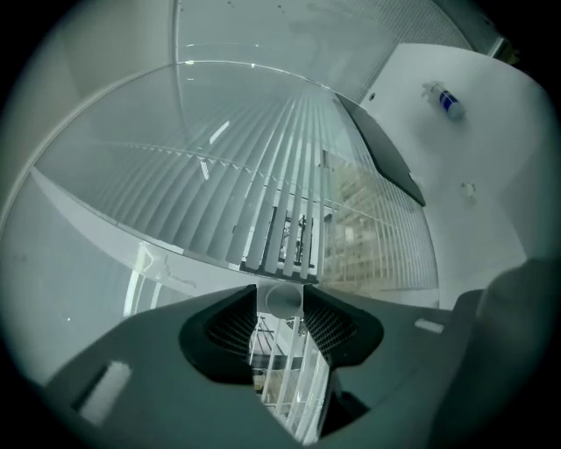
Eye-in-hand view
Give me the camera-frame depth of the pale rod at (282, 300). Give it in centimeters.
Around 9.8 centimeters.
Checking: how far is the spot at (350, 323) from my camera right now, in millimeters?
The camera is 47 millimeters from the spot at (350, 323).
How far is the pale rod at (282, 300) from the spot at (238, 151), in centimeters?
It comes to 23.6 centimeters.
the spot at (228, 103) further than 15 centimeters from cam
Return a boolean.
True
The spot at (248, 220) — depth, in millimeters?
Depth: 166 millimeters.
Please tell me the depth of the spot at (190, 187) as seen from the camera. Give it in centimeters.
16.2 centimeters from the camera.
